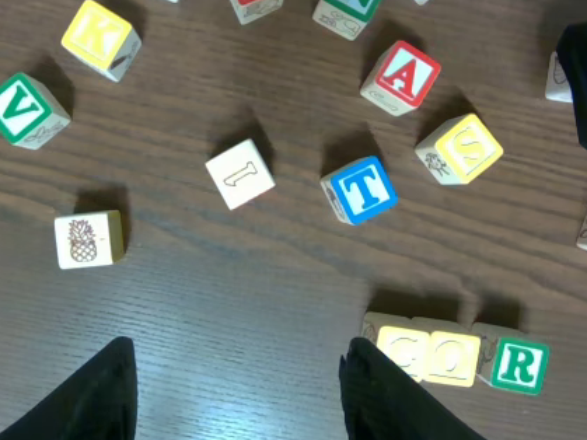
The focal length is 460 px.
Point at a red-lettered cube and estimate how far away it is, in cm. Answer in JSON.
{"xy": [402, 77], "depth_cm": 25.5}
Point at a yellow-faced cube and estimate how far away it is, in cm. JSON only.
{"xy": [100, 39], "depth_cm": 25.2}
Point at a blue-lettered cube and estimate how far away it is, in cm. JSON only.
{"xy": [359, 188], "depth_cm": 25.7}
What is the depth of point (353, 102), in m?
0.285
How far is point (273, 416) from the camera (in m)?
0.291
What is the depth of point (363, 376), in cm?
8.0
